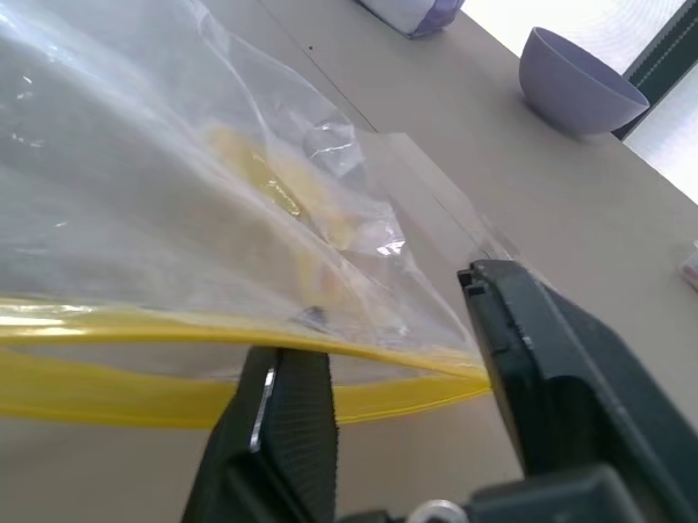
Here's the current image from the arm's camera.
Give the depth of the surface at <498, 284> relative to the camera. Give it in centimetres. 7.5 centimetres
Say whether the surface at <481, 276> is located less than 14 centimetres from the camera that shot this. Yes
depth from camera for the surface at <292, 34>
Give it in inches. 13.2 inches
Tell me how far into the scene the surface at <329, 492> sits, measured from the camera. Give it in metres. 0.079 metres
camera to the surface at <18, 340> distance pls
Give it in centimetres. 8.6 centimetres
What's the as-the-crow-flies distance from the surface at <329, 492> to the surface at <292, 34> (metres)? 0.330 metres
